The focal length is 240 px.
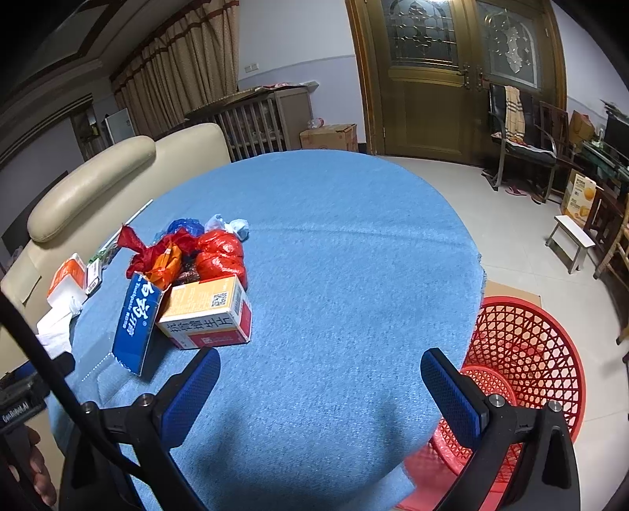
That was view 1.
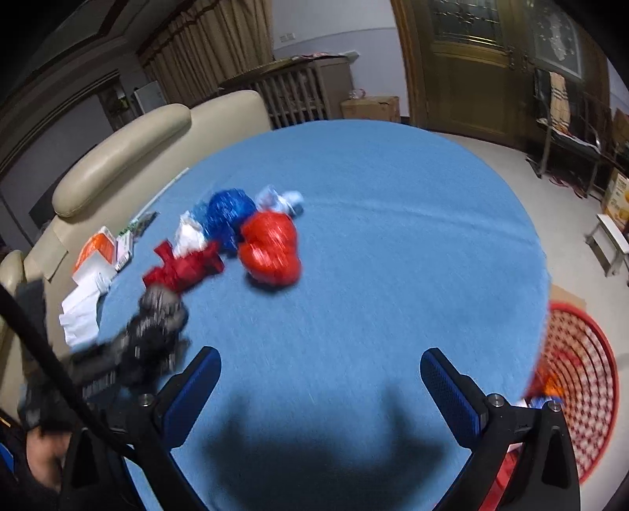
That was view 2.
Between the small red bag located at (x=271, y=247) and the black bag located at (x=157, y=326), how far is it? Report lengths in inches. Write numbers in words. five inches
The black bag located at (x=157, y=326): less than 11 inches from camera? yes
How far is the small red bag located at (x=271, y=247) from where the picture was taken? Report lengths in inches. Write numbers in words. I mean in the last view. eight inches
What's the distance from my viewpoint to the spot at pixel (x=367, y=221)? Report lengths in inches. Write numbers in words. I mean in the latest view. ten inches
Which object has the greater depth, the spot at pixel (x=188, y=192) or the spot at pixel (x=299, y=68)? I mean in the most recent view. the spot at pixel (x=299, y=68)
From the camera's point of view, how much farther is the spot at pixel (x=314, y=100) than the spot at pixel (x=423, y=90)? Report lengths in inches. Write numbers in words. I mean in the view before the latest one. sixteen inches
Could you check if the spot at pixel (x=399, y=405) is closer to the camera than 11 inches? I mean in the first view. yes
